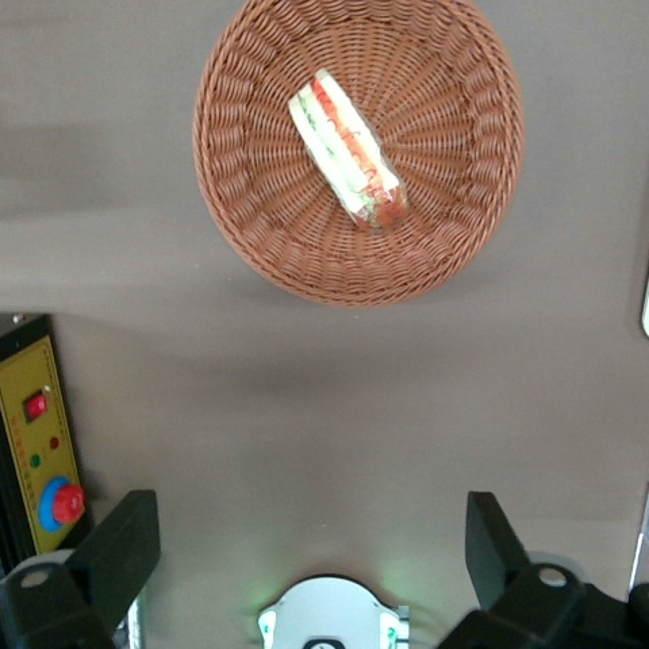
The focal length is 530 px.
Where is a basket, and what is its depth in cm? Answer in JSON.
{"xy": [422, 66], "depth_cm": 48.1}
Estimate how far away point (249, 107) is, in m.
0.495
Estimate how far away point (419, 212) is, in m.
0.527
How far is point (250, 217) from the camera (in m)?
0.513
